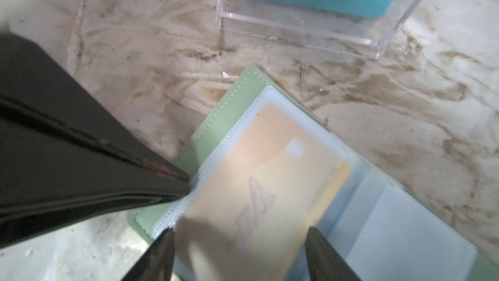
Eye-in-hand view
In which horizontal direction must the sleeve at <408, 243> be translated to be centred in the frame?

Left

I need the sleeve at <408, 243> at the card holder at <221, 121>. Do I move it left or right in the picture?

Left

From the camera's view, is my hand to the left of the tan-gold card at <268, 167>? Yes or no?

Yes

Should the card holder at <221, 121> go down or up in the frame in order to reach the tan-gold card at <268, 167>?

Down

From the sleeve at <408, 243>, is the tan-gold card at <268, 167> down or up in the frame?

Up

Would the gripper fingertips undershoot the card holder at <221, 121> given a forward move of 20 millimetres? Yes or no?

Yes

